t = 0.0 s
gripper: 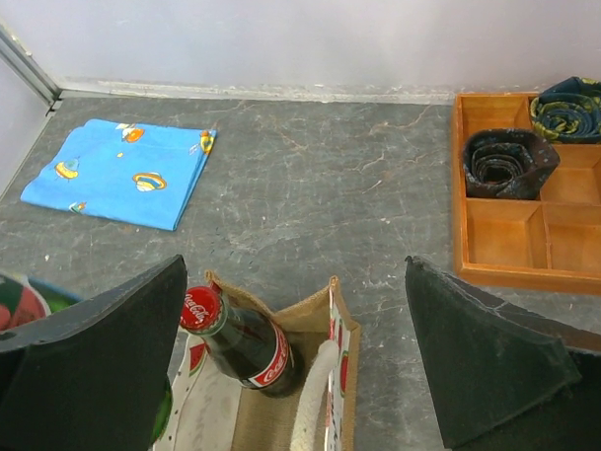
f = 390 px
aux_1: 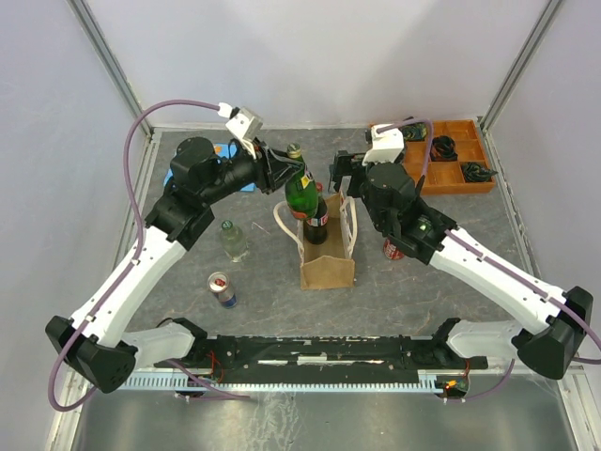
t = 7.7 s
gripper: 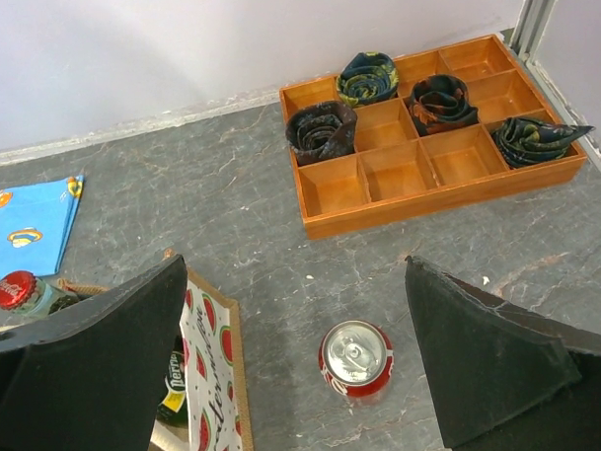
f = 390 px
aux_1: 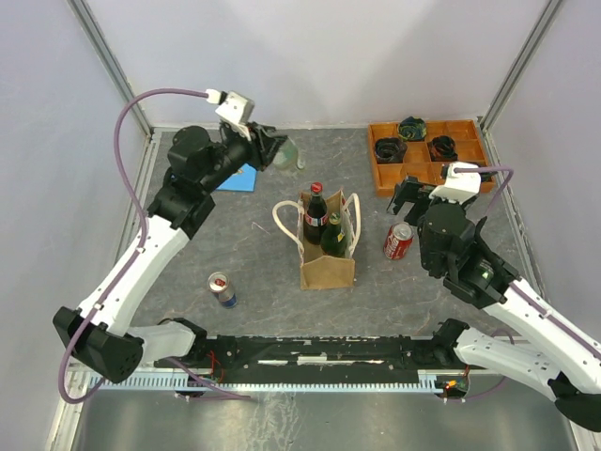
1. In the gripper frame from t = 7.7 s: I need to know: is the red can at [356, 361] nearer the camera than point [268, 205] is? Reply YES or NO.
YES
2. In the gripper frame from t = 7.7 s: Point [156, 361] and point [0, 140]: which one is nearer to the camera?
point [156, 361]
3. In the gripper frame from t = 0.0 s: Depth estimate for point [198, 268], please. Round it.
approximately 20 inches
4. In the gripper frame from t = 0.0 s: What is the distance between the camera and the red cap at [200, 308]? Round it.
approximately 9 inches
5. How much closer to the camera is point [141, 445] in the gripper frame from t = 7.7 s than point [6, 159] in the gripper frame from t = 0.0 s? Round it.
24 inches
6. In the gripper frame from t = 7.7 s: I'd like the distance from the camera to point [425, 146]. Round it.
approximately 20 inches
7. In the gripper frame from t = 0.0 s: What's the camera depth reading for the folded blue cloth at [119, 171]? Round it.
approximately 24 inches
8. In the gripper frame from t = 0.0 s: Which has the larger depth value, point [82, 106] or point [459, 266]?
point [82, 106]
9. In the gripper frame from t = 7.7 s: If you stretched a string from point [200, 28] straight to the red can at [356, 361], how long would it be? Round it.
approximately 20 inches
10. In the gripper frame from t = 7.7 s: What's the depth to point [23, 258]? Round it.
approximately 23 inches
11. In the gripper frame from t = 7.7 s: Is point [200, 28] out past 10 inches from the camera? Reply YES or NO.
YES
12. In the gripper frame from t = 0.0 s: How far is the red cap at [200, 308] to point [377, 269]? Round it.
approximately 12 inches
